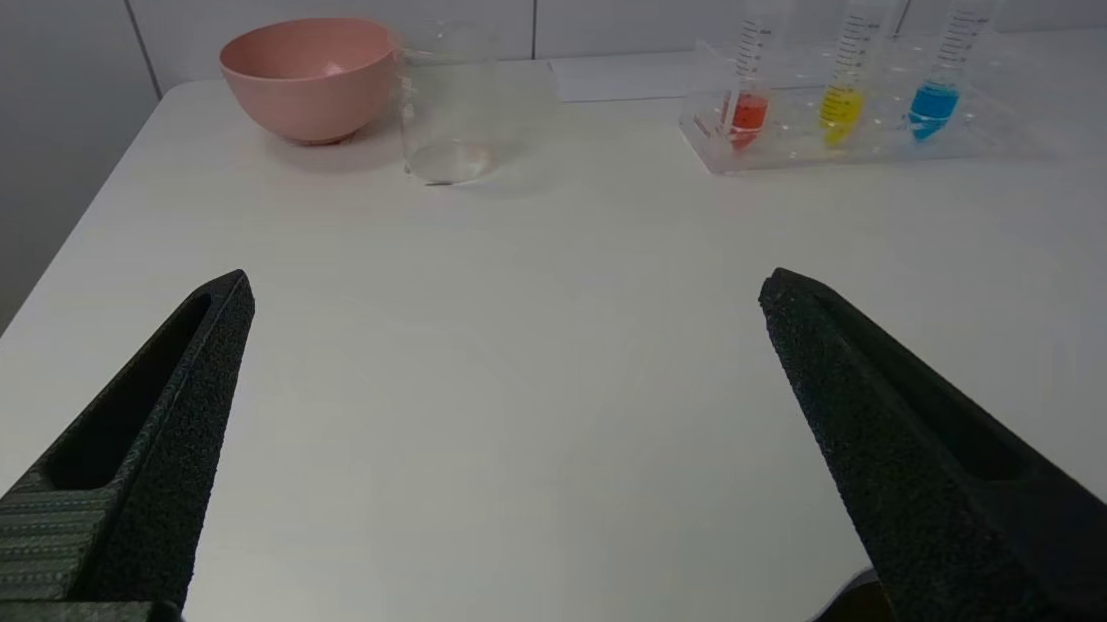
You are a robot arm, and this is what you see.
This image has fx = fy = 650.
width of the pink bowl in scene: 12.9 cm
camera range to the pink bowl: 49.4 cm
